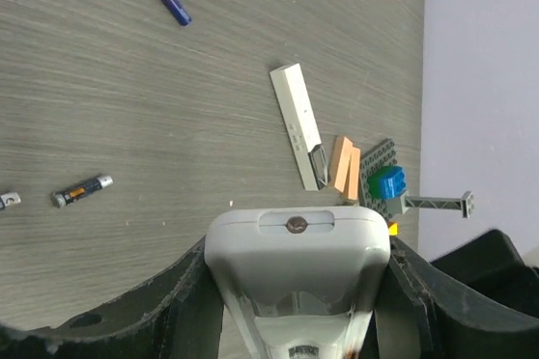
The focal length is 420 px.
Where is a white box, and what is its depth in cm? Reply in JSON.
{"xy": [287, 77], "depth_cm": 46.1}
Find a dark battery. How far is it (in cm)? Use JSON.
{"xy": [96, 183], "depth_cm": 30.5}
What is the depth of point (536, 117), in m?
0.765
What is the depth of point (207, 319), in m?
0.110
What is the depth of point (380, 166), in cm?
67.6
